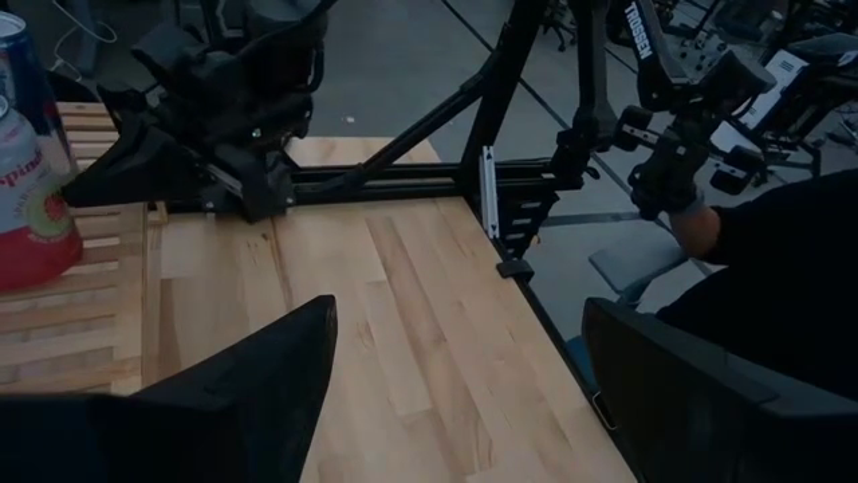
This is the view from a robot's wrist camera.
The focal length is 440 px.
Would the gripper have to move left or right to meet the can located at column 40, row 239? Answer in a sentence.
For alignment with the can located at column 40, row 239, the direction of travel is left.
